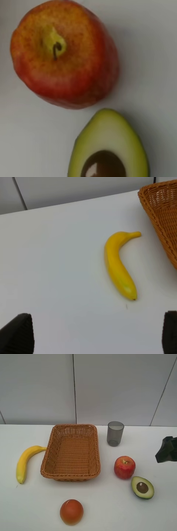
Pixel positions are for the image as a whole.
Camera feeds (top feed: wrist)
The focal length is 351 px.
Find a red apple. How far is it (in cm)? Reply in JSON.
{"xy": [65, 52], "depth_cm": 24.7}
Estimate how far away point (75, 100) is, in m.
0.257
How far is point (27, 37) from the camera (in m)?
0.250
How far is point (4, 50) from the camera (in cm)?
32.3
